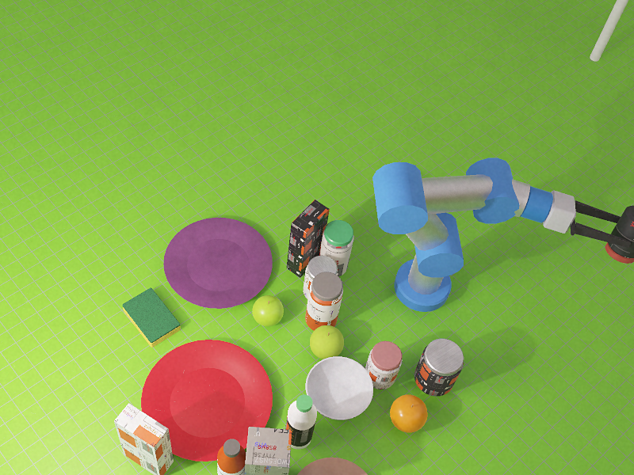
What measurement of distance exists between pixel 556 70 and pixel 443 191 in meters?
0.928

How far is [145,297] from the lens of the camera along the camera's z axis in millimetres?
1806

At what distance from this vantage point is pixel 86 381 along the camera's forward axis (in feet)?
5.622

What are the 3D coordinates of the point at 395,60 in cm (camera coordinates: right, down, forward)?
(22.0, -49.5, 233.1)

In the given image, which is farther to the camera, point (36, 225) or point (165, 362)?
point (36, 225)

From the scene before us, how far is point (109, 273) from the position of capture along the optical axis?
186.3cm

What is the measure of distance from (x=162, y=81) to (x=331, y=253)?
29.00 inches

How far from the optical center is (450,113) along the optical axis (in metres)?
2.234

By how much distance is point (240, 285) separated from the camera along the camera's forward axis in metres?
1.869

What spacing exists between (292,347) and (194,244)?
341 mm

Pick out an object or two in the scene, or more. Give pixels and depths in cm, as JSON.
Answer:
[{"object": "sponge", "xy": [151, 317], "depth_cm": 177.9}, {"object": "plate", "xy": [218, 263], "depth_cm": 189.9}]

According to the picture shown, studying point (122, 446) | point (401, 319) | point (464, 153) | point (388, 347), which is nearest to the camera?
point (122, 446)

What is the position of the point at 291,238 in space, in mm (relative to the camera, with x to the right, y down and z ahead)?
(-56, 3, 1807)

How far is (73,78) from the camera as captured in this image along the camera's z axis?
2185 millimetres

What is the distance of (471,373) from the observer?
5.912 feet

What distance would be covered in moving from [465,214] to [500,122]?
0.339m

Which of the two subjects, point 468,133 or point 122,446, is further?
point 468,133

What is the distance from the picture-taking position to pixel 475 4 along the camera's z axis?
98.33 inches
